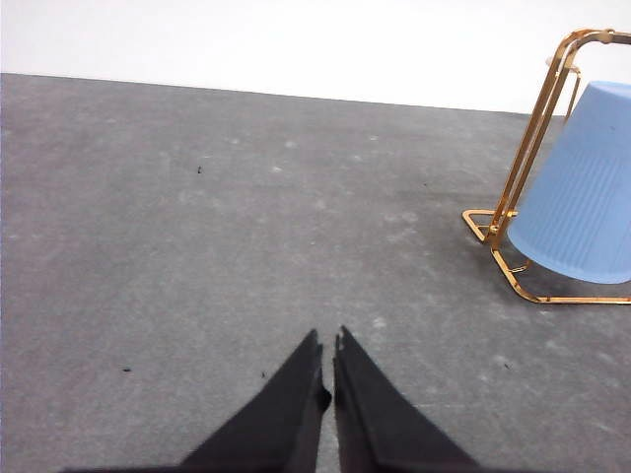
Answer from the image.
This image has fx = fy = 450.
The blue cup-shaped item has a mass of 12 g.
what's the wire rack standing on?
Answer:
The wire rack is standing on the dark grey surface.
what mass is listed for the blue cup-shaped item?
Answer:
12 g
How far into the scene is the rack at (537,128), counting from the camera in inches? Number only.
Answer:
12.6
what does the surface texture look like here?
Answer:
It's matte and mottled with small dark and light specks.
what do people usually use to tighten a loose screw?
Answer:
A screwdriver
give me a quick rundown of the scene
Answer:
A mostly empty dark grey surface with a plain white background behind it. A light blue cup-shaped item sits in a copper-coloured wire rack on the right, partly cut off by the frame. Dark gripper fingers show at the bottom.
